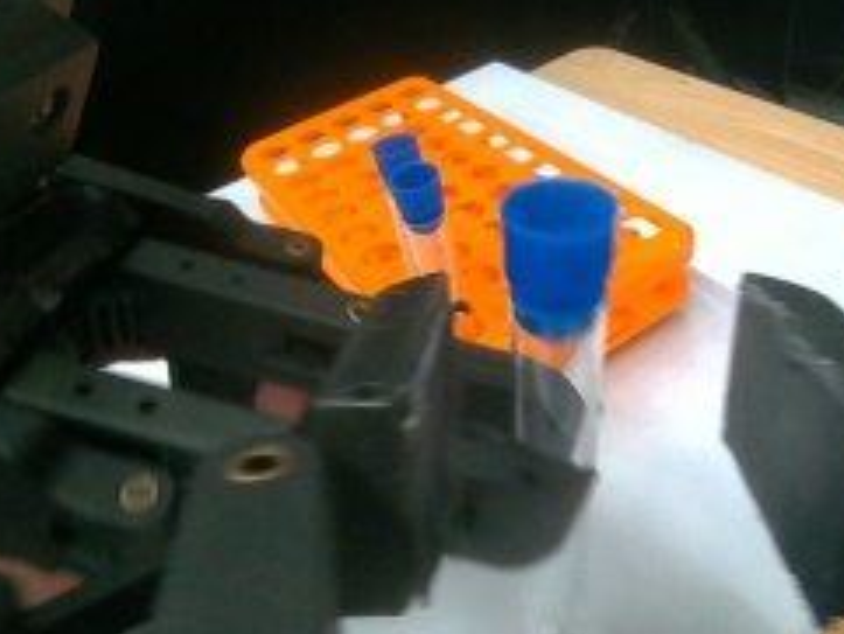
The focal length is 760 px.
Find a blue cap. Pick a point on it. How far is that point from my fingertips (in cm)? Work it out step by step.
Where the fingertips would meet: pixel (577, 341), depth: about 11.2 cm
Blue cap: pixel (558, 208), depth: about 10.3 cm
Ahead = object depth - fingertip depth = 10.3 - 11.2 = -0.9 cm
Right of the fingertips: about -0.3 cm
Down from the fingertips: about -1.8 cm
Total distance = sqrt(ahead^2 + right^2 + down^2) = sqrt((-0.9)^2 + (-0.3)^2 + (-1.8)^2) = 2.0 cm
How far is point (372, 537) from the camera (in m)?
0.075
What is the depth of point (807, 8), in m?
1.441
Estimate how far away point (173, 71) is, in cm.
100.7
